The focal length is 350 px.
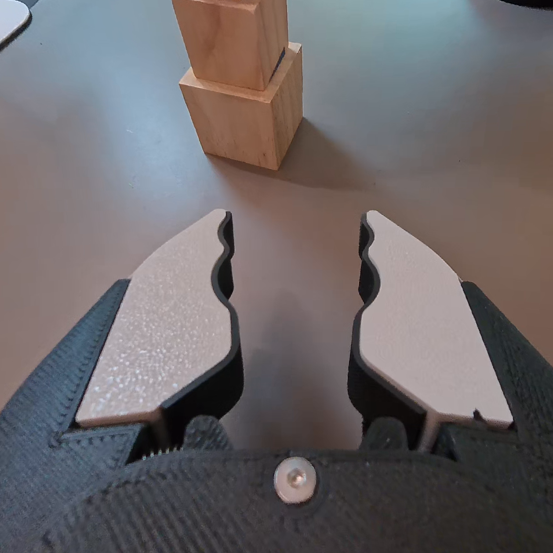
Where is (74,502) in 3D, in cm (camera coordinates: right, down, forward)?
(-2.7, 2.9, 5.3)

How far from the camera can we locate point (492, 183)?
0.197 metres

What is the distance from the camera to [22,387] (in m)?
0.071

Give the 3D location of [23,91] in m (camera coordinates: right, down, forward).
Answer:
(-0.183, -0.137, 0.256)

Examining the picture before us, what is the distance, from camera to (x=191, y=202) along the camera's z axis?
0.207m

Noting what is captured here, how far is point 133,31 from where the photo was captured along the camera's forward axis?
0.278 m

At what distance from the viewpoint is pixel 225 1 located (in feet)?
0.445

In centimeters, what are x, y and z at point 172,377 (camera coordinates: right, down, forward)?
(-1.9, 1.9, 7.2)

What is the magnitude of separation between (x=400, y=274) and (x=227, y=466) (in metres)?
0.062

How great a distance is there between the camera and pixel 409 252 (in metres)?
0.101

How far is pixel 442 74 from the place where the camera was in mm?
236

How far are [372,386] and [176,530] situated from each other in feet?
0.131

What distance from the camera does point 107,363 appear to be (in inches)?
2.95

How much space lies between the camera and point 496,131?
21.2 centimetres

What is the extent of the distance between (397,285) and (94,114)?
0.806ft

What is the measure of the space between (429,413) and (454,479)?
13 mm
